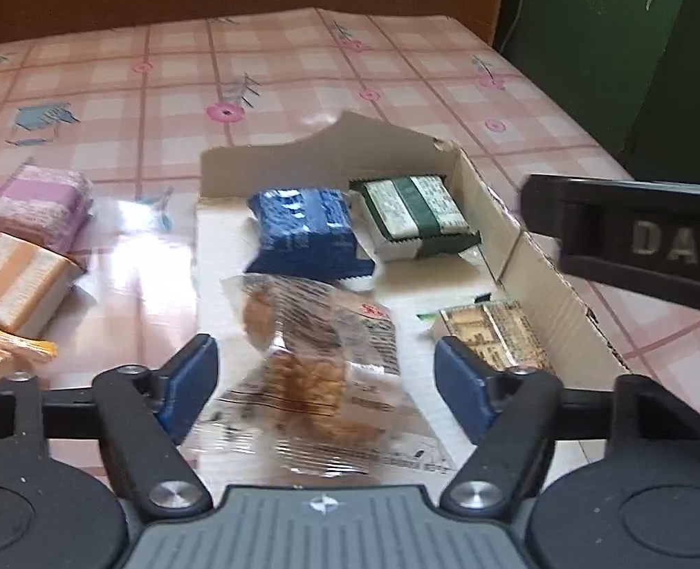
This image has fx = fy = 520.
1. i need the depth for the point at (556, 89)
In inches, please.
38.9 in
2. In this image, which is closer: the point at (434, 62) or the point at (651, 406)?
The point at (651, 406)
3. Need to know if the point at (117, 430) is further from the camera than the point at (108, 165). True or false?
False
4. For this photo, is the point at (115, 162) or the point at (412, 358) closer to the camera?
The point at (412, 358)
